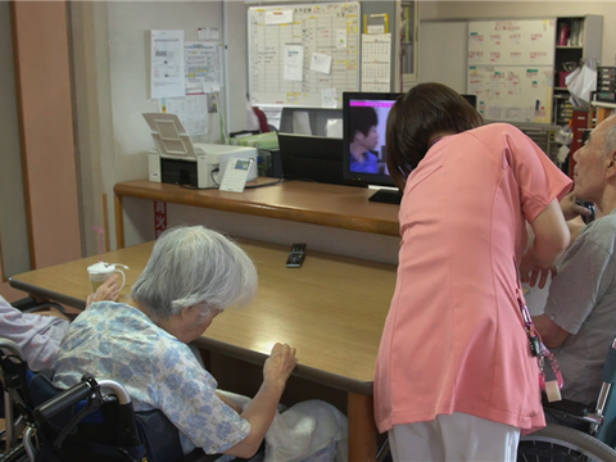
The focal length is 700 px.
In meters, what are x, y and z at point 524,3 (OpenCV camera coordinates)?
(2.24, -2.36, 7.28)

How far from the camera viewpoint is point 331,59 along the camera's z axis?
14.0 feet

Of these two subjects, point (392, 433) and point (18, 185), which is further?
point (18, 185)

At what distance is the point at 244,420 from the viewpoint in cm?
157

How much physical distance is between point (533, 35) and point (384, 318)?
18.7 ft

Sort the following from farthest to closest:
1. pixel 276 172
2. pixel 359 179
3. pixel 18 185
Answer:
pixel 18 185 → pixel 276 172 → pixel 359 179

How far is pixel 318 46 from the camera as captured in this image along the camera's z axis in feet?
14.0

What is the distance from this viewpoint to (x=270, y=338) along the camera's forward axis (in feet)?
6.27

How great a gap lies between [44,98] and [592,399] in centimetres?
314

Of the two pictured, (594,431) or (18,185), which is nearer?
(594,431)

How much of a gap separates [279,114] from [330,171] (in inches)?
65.9

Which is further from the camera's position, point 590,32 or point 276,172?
point 590,32

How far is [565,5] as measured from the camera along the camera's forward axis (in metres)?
7.12

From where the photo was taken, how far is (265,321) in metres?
2.03

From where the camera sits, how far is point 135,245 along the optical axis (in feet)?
9.64

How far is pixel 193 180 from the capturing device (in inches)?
122

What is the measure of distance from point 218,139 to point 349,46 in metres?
1.08

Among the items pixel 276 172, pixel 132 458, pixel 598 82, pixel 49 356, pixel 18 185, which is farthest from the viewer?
pixel 598 82

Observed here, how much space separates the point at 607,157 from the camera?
5.76ft

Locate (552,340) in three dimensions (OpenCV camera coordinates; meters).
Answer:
(0.61, 0.28, 1.76)

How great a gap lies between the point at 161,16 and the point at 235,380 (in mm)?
1809

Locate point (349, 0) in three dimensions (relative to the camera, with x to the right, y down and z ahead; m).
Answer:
(0.25, -1.39, 4.22)

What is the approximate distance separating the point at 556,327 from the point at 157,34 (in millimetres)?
2307
